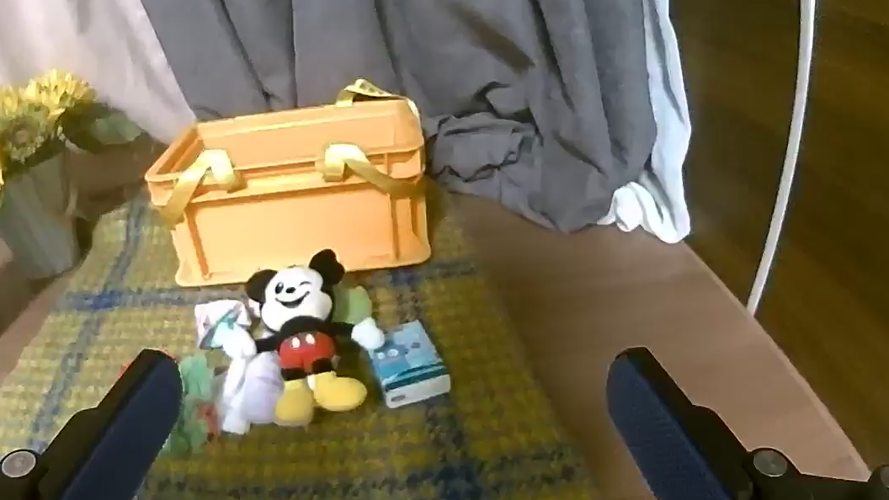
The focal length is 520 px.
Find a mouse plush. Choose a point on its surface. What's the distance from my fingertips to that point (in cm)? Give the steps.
Where the fingertips would meet: pixel (393, 341), depth: about 12.9 cm
Mouse plush: pixel (293, 298), depth: about 40.5 cm
Ahead = object depth - fingertip depth = 40.5 - 12.9 = 27.6 cm
Right of the fingertips: about -7.8 cm
Down from the fingertips: about 4.3 cm
Distance = sqrt(ahead^2 + right^2 + down^2) = sqrt(27.6^2 + (-7.8)^2 + 4.3^2) = 29.0 cm
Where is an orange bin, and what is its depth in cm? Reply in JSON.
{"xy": [251, 192], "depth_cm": 50.7}
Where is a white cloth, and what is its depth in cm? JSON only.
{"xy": [648, 203], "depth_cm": 58.2}
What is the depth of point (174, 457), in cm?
34.4
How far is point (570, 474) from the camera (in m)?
0.306
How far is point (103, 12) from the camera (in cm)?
64.3
